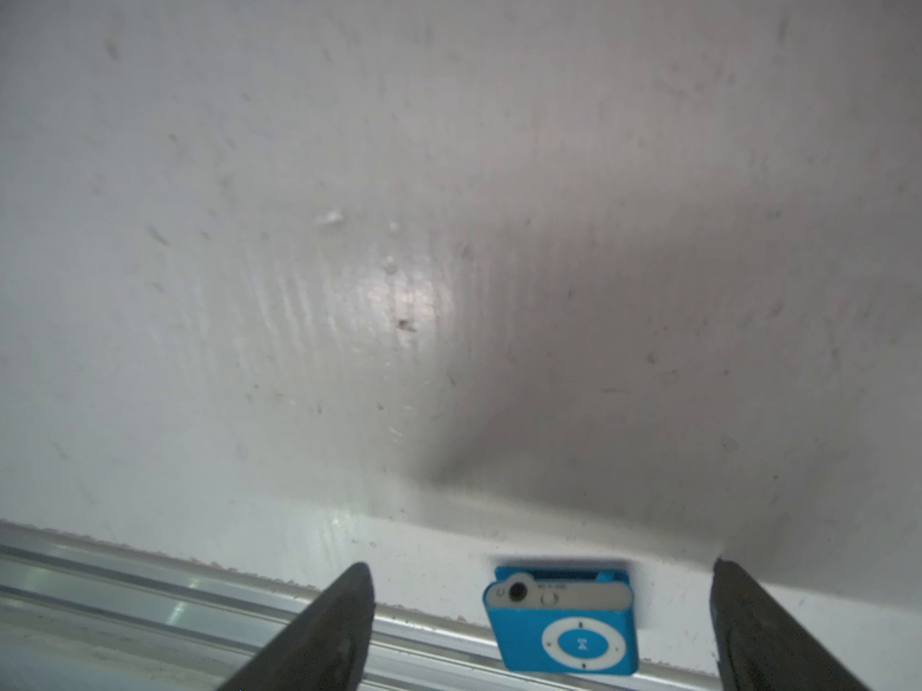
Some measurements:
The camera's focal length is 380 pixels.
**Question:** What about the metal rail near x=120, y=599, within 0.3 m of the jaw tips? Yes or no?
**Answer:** Yes

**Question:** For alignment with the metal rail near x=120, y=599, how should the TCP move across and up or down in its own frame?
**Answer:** Left 0.159 m, down 0.055 m

